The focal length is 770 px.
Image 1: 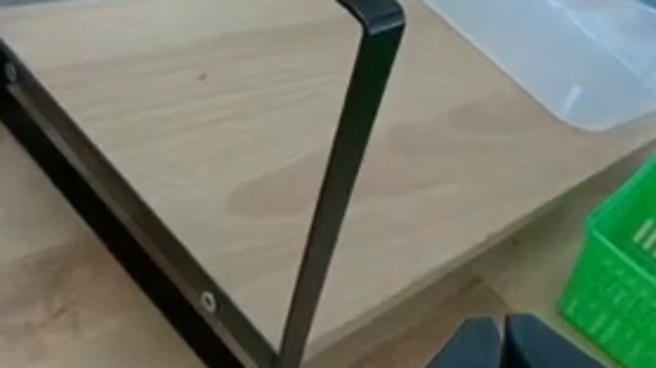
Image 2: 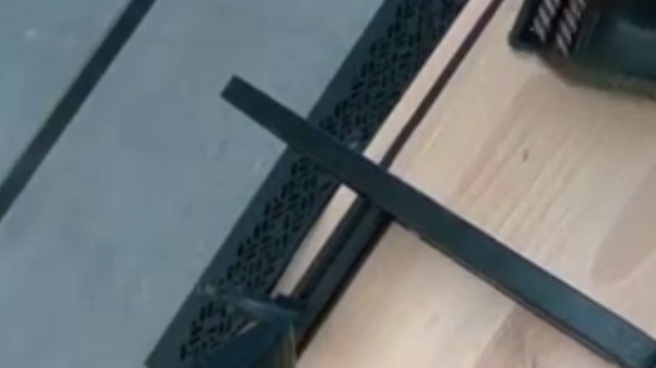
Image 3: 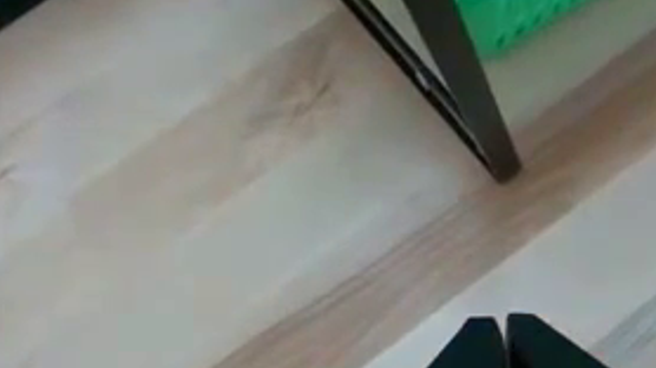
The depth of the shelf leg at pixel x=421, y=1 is 0.166 metres.
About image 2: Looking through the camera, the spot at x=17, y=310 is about 1.810 metres away.
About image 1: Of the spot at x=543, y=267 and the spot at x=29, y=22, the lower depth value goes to the spot at x=29, y=22.
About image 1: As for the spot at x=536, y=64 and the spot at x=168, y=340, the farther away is the spot at x=536, y=64.
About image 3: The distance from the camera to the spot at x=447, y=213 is 0.289 metres.
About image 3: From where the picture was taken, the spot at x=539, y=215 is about 0.281 metres away.
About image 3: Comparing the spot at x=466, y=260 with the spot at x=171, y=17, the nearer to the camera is the spot at x=466, y=260.
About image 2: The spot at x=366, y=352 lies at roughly 0.449 metres from the camera.
